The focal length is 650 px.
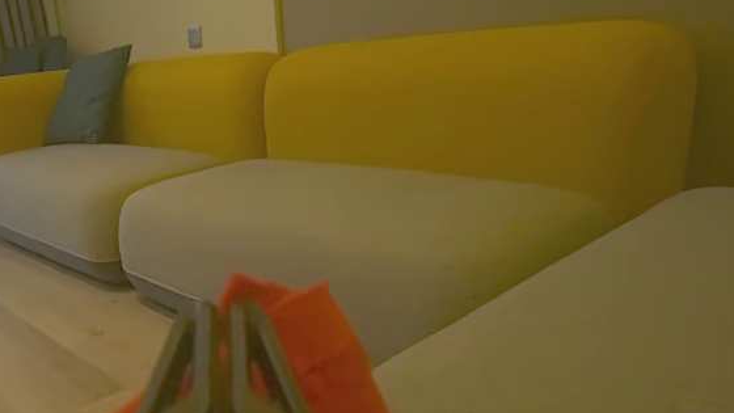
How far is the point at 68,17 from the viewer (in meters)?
3.52

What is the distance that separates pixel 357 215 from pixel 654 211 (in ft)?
1.74

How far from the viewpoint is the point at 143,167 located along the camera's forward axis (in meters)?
1.99

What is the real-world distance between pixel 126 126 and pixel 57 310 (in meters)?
1.15

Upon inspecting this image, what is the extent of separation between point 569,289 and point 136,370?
3.311ft

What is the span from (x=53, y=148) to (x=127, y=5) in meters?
1.02

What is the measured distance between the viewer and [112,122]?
8.665ft

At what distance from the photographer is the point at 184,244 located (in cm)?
157.5

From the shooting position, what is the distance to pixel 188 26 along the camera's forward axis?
286.6 cm

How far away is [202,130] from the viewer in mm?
2372

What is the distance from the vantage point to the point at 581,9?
68.91 inches

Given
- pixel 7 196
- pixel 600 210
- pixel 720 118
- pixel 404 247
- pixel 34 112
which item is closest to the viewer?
pixel 404 247

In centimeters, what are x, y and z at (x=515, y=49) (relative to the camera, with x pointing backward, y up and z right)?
(-159.3, 36.2, 33.1)

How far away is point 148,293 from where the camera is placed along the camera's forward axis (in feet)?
5.85

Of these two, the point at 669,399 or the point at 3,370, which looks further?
the point at 3,370

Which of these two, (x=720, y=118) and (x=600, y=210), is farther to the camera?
(x=720, y=118)

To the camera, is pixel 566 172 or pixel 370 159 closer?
pixel 566 172

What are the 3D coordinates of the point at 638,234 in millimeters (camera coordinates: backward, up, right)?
(-1116, -46, 424)

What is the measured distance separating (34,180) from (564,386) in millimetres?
2034

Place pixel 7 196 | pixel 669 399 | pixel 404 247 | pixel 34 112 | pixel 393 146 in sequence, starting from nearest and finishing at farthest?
pixel 669 399, pixel 404 247, pixel 393 146, pixel 7 196, pixel 34 112

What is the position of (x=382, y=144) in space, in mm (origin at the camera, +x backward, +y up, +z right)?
(-1865, 173, 33)

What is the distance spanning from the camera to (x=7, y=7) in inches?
135.04

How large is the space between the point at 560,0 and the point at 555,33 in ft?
0.89
